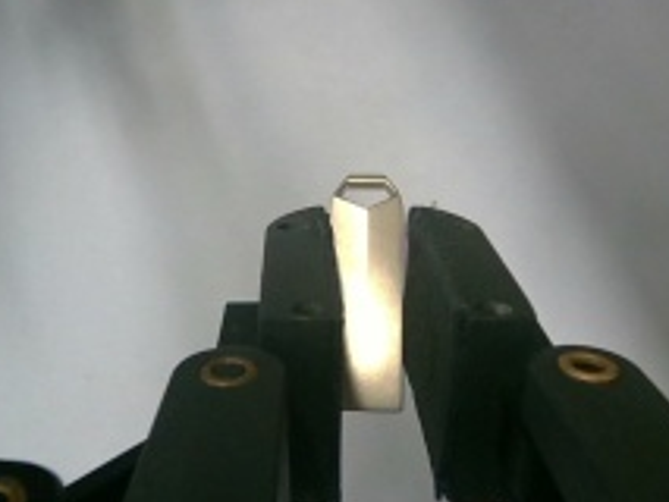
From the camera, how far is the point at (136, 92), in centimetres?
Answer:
22.6
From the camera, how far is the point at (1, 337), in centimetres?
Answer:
21.2
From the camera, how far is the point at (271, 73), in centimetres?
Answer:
21.0
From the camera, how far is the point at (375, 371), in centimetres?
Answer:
10.1
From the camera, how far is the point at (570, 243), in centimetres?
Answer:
16.5
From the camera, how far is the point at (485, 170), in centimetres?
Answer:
17.8
